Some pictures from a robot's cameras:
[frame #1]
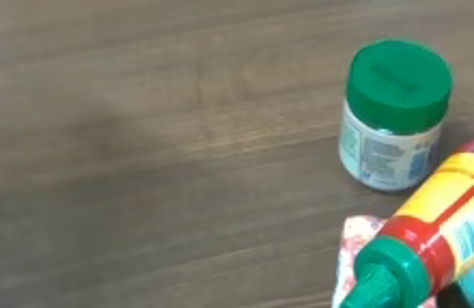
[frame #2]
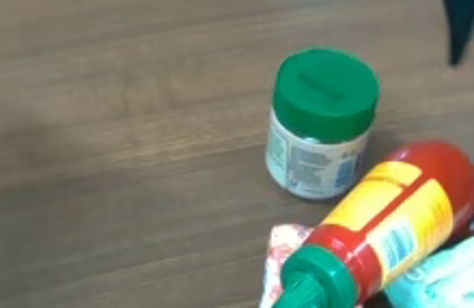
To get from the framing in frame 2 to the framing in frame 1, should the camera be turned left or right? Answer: Left
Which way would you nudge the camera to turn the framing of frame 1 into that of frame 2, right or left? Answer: Right
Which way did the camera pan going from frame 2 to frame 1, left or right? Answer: Left
